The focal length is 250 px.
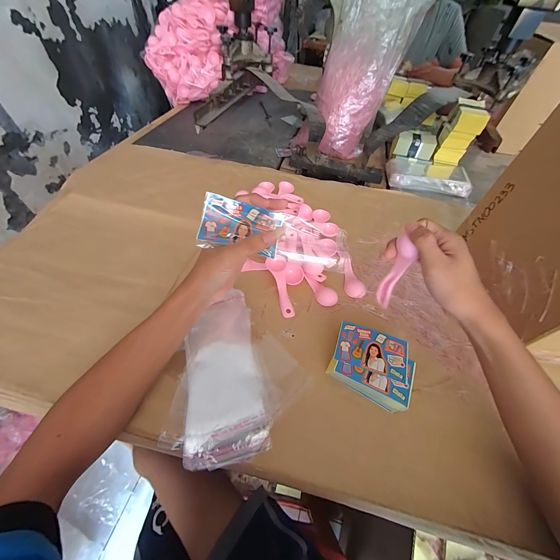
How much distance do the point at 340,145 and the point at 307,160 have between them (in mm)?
105

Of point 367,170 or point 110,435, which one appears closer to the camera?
point 110,435

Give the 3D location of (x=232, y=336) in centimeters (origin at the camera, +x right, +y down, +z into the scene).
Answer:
(-6.7, 7.8, 34.5)

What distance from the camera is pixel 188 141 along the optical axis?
70.0 cm

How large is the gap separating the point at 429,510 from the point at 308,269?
1.070ft

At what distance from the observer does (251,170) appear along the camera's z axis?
62.9 cm

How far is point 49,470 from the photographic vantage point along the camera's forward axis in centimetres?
23.1

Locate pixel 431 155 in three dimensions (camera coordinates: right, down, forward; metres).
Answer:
(0.390, -0.319, 0.637)

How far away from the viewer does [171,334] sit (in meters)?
0.283

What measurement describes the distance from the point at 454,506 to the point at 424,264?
0.252 meters

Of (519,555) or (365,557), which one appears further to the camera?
(365,557)

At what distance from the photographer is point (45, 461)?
23.2 cm

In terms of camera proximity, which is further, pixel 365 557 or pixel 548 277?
pixel 365 557

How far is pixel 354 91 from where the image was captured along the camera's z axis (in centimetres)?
58.4

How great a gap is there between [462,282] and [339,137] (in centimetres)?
54.1

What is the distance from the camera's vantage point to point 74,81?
0.907 metres

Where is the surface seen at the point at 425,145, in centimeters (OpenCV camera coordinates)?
(36.9, -34.1, 62.7)

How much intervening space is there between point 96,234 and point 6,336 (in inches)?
8.60

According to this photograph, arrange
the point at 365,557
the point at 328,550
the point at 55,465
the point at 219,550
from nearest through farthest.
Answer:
the point at 55,465 → the point at 219,550 → the point at 328,550 → the point at 365,557

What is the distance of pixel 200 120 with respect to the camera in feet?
2.023

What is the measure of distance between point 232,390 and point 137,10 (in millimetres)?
1594

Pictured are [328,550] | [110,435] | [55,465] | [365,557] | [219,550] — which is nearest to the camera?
[55,465]

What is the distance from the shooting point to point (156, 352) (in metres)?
0.275
